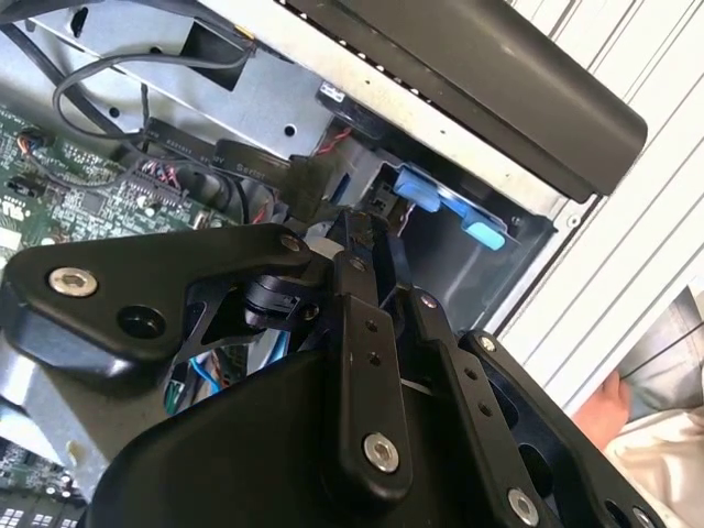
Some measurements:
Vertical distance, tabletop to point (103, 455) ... 24.5 centimetres
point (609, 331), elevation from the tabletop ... 0.0 centimetres
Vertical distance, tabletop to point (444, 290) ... 11.7 centimetres
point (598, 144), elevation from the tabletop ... 16.6 centimetres
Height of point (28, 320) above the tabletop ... 23.4 centimetres
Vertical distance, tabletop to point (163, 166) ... 1.7 centimetres
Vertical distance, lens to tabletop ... 29.5 centimetres
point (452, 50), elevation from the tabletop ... 16.4 centimetres
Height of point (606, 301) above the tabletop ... 0.0 centimetres
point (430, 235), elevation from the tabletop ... 8.0 centimetres
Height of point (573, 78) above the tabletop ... 16.0 centimetres
